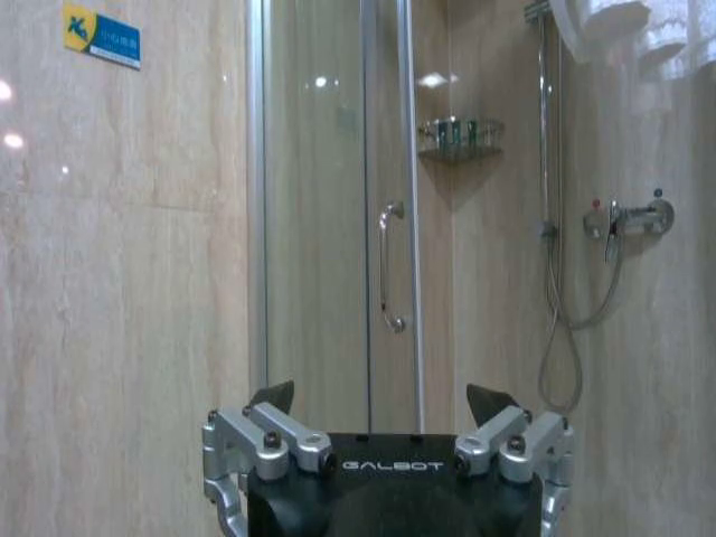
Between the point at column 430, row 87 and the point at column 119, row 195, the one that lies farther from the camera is the point at column 430, row 87.
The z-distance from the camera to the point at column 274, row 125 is 0.879 meters.
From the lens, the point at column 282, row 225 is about 0.850 meters away.
